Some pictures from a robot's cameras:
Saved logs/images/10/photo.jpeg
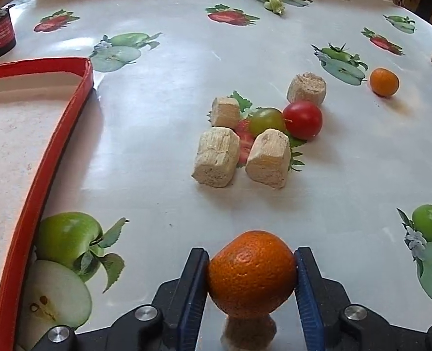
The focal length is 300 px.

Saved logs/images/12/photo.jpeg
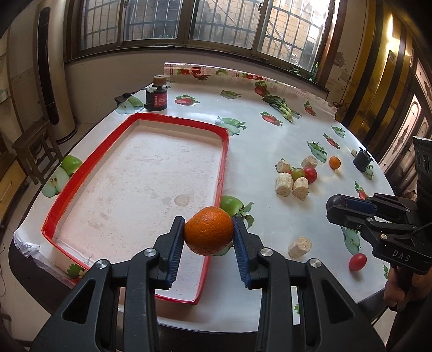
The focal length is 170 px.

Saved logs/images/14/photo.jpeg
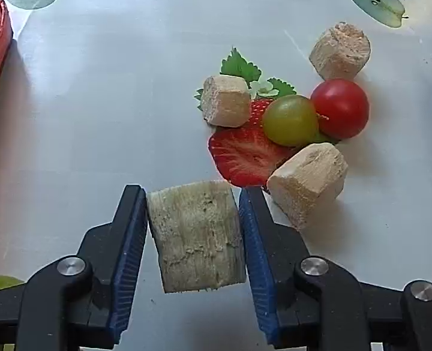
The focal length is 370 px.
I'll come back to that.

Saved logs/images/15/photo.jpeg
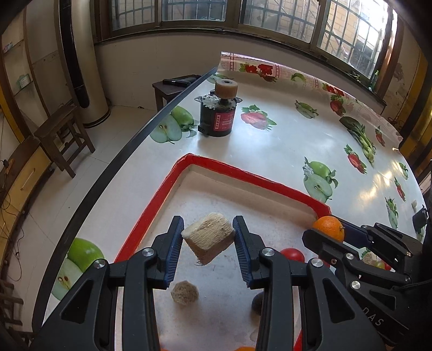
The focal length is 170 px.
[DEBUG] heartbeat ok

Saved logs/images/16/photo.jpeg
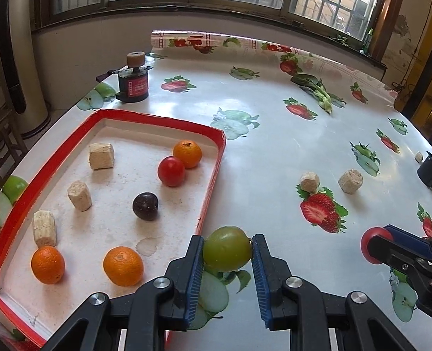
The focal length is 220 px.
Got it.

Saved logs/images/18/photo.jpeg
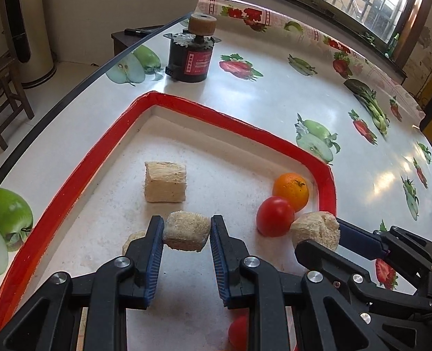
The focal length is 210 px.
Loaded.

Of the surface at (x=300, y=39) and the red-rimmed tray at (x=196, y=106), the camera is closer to the red-rimmed tray at (x=196, y=106).
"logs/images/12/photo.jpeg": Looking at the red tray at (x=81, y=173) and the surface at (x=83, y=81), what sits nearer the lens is the red tray at (x=81, y=173).
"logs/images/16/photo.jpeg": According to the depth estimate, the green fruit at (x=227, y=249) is 11 cm from the camera.
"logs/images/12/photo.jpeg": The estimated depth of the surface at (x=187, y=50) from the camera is 108 cm.
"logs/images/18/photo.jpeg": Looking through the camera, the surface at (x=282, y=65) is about 38 cm away.
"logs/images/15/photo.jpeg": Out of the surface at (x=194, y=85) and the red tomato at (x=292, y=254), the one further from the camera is the surface at (x=194, y=85).
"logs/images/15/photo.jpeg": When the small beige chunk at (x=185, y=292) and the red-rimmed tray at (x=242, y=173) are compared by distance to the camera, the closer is the small beige chunk.
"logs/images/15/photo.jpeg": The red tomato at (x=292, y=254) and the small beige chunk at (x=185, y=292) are 11 cm apart.
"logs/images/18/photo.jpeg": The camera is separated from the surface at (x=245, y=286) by 7 cm.
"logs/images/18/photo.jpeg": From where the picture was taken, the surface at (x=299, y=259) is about 13 cm away.
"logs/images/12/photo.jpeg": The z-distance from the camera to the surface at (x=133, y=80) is 128 cm.
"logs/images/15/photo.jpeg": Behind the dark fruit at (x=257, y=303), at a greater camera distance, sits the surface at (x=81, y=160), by 100 cm.
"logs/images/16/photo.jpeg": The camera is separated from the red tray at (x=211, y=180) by 24 cm.
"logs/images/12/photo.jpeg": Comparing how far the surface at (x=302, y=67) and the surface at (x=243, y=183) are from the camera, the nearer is the surface at (x=243, y=183).
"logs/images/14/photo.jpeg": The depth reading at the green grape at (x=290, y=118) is 17 cm.
